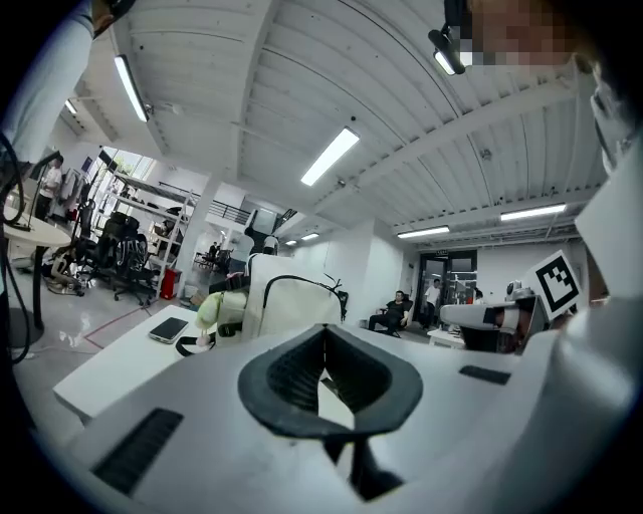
(1) What's the range from the camera to pixel x=383, y=206?
Solution: 3.07 m
(2) Which is closest to the camera between pixel x=396, y=255 and pixel x=285, y=175?
Solution: pixel x=285, y=175
(3) Is pixel x=392, y=193 set back farther from the camera than pixel x=383, y=264?
Solution: no
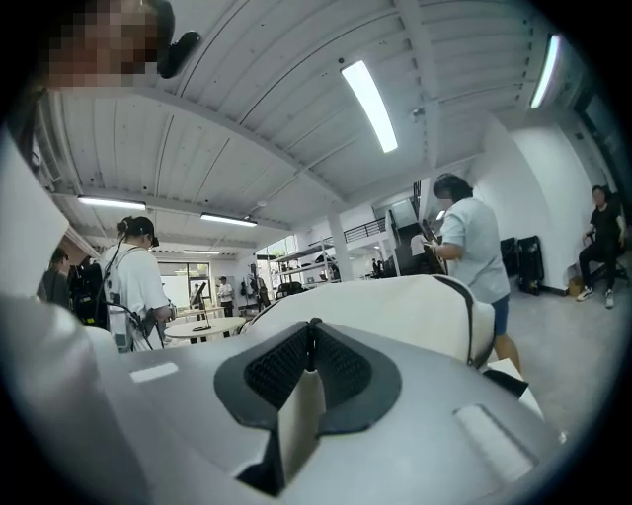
(4) What's the range from the camera to pixel x=364, y=183?
Solution: 2.94 m
(5) Which is closest to the camera between pixel x=312, y=182 and pixel x=292, y=285?
Solution: pixel x=312, y=182
(6) Is pixel x=197, y=150 set back farther from the camera than pixel x=274, y=208?
Solution: no
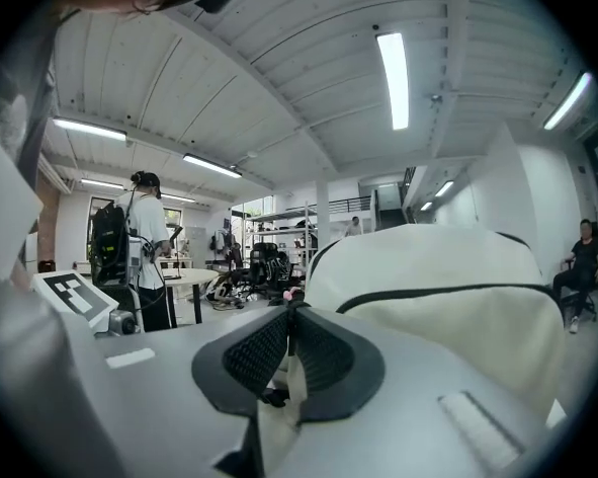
(7) What's the range from the camera to pixel x=378, y=283?
Solution: 0.13 m
(8) Which is closest to the camera between pixel x=258, y=114 and pixel x=330, y=127?
Solution: pixel x=258, y=114
(9) Is pixel x=198, y=174 set back farther from the camera than pixel x=376, y=136?
Solution: yes
